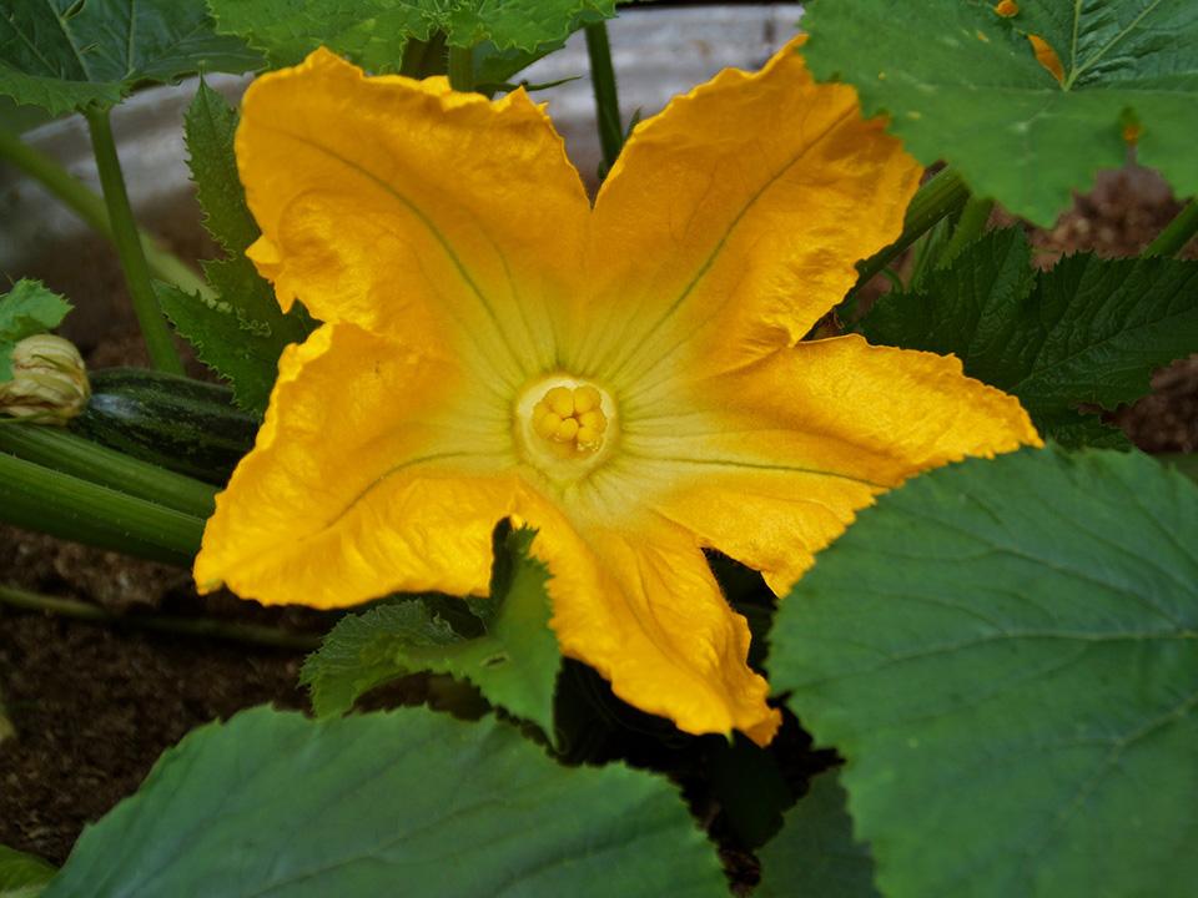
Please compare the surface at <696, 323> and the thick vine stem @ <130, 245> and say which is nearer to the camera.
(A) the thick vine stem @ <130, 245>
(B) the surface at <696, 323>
B
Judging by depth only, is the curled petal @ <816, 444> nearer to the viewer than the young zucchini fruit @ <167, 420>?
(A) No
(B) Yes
B
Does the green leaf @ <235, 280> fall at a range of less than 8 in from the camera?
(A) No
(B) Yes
A
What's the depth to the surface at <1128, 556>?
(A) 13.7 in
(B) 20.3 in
A
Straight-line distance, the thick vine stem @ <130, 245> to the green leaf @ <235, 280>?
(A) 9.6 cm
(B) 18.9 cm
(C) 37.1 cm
A
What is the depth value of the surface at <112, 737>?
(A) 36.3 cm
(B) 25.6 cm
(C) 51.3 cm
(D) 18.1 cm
C
